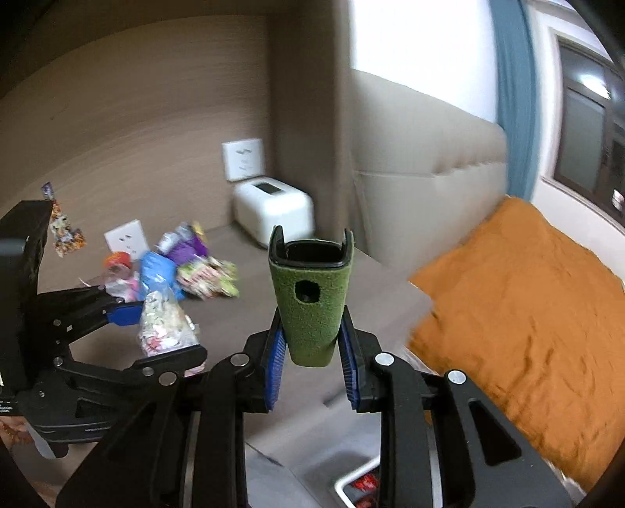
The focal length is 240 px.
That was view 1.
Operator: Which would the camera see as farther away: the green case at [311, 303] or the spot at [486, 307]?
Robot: spot at [486, 307]
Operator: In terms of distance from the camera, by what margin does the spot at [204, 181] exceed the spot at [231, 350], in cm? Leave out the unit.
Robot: 18.8
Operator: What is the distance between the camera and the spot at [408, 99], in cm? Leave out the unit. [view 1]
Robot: 50.6
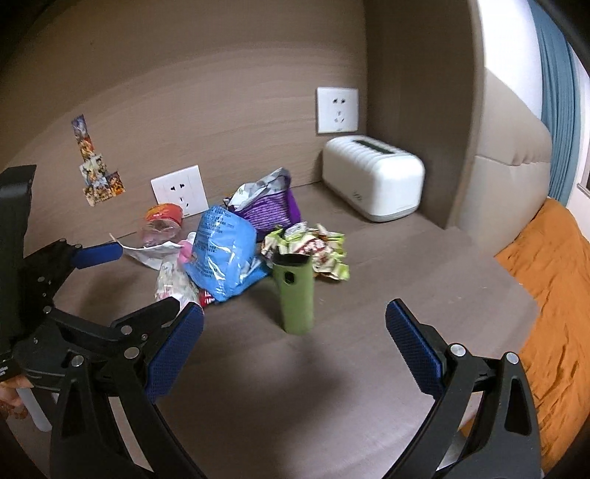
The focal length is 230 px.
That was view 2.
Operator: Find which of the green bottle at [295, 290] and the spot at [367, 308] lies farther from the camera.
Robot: spot at [367, 308]
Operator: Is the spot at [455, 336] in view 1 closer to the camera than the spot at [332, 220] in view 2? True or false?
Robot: False.
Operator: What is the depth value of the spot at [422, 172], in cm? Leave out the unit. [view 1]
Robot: 58.8
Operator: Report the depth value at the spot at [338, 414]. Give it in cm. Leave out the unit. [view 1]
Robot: 40.5
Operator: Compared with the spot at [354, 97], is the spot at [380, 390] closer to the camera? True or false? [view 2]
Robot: True.
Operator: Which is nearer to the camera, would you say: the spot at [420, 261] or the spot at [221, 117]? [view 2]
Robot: spot at [420, 261]
